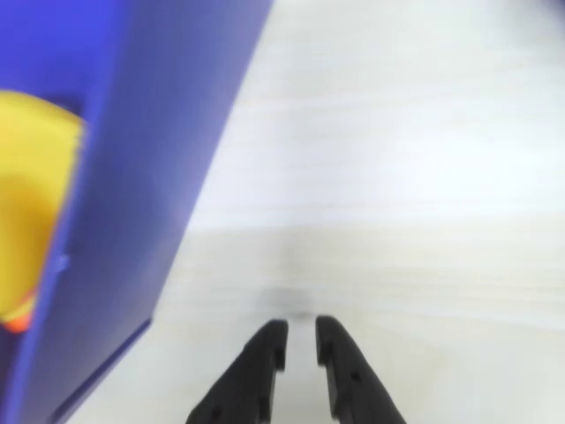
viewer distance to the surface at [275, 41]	0.126 metres
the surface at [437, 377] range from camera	0.112 metres
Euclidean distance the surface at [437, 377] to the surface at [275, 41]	0.144 metres
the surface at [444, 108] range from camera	0.114 metres
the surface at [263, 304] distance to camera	0.125 metres
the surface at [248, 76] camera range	0.127 metres
